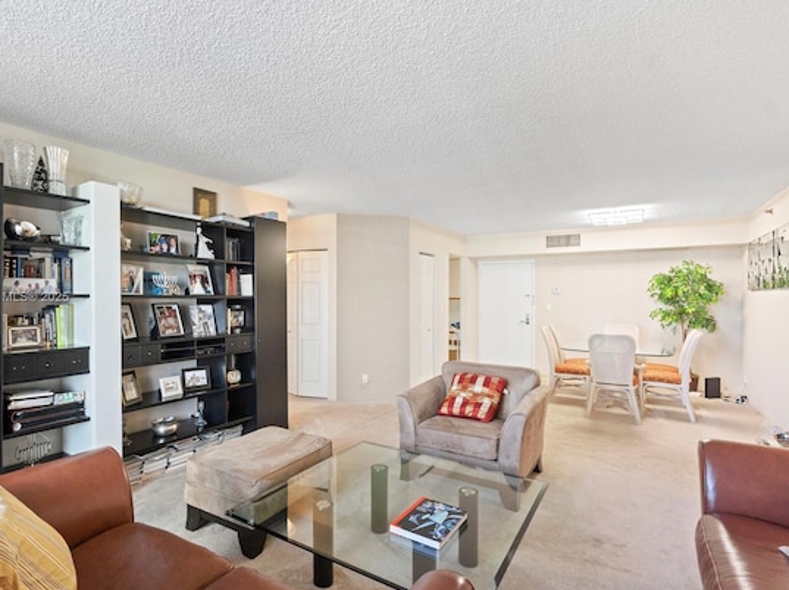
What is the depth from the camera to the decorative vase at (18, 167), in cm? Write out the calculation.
Opposite edges: (20, 140), (20, 188)
Real span across the view ≈ 29.5 cm
Span in pixels = 188 - 140 = 48 px
Focal length ≈ 430 px
Depth = focal length · real span / span in pixels = 430 · 29.5 / 48 = 264.3 cm
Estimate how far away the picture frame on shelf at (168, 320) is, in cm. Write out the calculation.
Opposite edges: (168, 303), (168, 338)
Real span across the view ≈ 28.4 cm
Span in pixels = 338 - 303 = 35 px
Depth = focal length · real span / span in pixels = 430 · 28.4 / 35 = 348.9 cm
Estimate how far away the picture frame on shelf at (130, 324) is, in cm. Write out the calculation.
Opposite edges: (124, 303), (130, 339)
Real span across the view ≈ 27.8 cm
Span in pixels = √((130 - 124)² + (339 - 303)²) = 36 px
Depth = focal length · real span / span in pixels = 430 · 27.8 / 36 = 332.1 cm
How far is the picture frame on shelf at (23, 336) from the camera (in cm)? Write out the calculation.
Opposite edges: (7, 338), (43, 335)
Real span across the view ≈ 22.0 cm
Span in pixels = √((43 - 7)² + (338 - 335)²) = 36 px
Depth = focal length · real span / span in pixels = 430 · 22.0 / 36 = 262.8 cm
